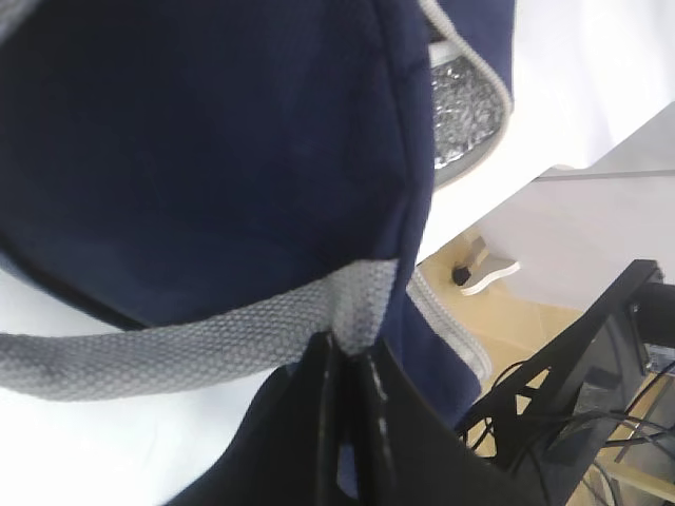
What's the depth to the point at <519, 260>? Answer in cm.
138.5cm.
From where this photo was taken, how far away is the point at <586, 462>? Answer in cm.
58.8cm.
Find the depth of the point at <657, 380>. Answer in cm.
56.2cm.
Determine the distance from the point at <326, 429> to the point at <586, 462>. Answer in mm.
623mm.
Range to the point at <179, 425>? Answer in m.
0.273m.
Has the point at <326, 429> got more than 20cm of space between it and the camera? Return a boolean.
False
